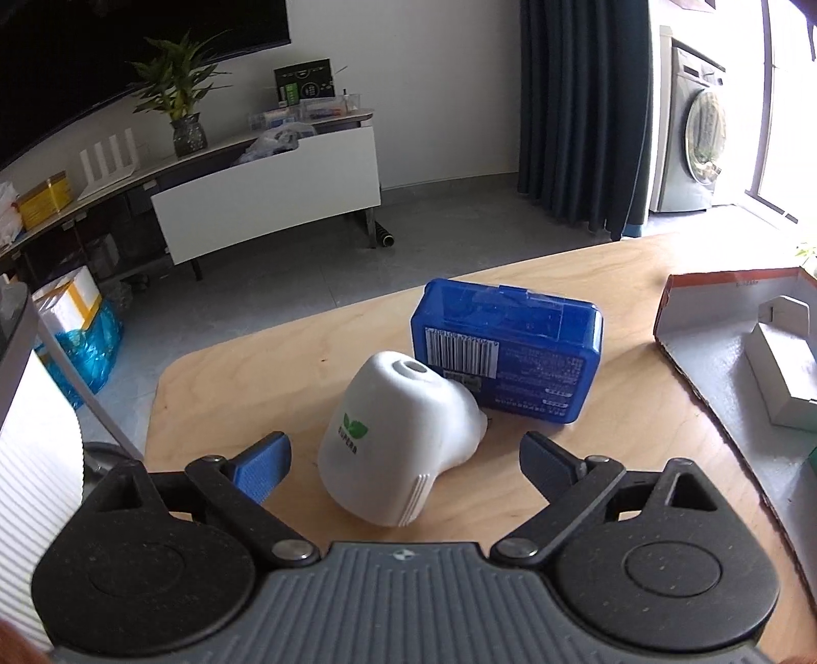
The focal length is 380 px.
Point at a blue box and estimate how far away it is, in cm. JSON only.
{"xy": [526, 351], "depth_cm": 16.5}
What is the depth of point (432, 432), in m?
0.13
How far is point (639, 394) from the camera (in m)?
0.19
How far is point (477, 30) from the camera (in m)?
1.06
